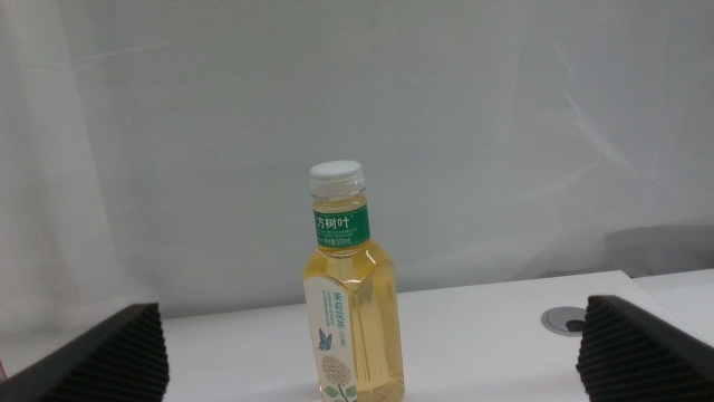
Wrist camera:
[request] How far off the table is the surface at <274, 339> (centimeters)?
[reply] 0.0
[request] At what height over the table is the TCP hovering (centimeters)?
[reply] 20.9
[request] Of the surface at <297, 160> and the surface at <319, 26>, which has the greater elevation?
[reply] surface at <319, 26>
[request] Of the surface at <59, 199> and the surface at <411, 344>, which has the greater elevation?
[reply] surface at <59, 199>
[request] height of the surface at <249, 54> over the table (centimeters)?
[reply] 29.6
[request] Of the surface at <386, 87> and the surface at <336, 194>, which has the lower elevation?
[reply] surface at <336, 194>
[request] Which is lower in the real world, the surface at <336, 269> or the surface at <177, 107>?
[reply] surface at <336, 269>
